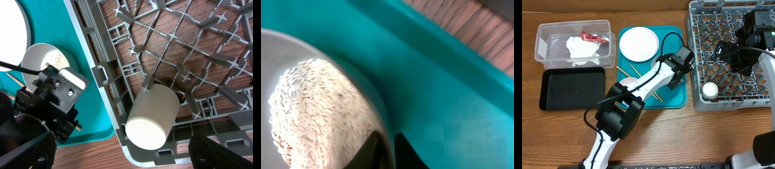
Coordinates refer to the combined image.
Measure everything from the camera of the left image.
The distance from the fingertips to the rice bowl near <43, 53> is 0.31 metres.
